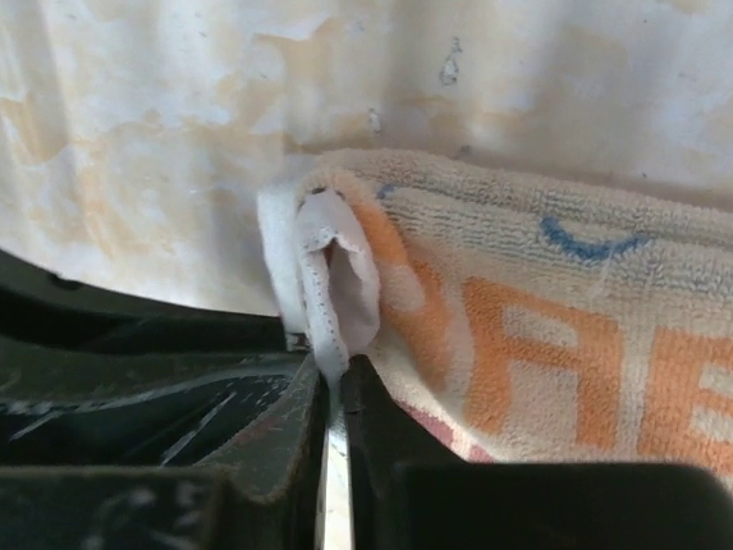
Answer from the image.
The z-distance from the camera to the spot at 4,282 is 13.4 centimetres.
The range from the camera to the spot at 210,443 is 16.1 centimetres.
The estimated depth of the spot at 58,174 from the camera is 23.5 centimetres.
